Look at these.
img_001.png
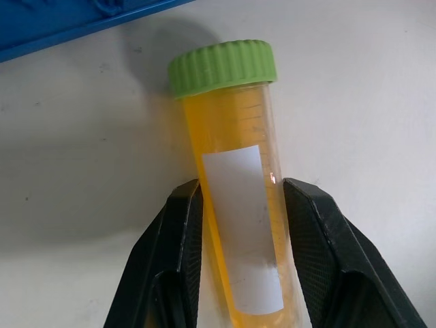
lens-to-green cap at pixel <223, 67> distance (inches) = 3
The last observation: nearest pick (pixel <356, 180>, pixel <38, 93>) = pixel <38, 93>
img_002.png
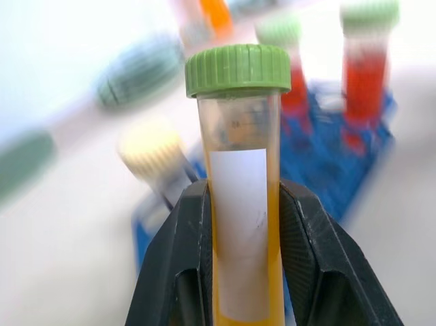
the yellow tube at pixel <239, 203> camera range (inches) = 3
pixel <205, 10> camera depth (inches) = 24
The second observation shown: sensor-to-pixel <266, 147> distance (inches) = 3
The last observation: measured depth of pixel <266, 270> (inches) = 3
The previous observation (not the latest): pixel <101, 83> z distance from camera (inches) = 4
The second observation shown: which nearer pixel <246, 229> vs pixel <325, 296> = pixel <325, 296>
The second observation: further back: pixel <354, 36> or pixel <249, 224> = pixel <354, 36>
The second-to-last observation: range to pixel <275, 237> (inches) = 4
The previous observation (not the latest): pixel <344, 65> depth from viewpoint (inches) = 5
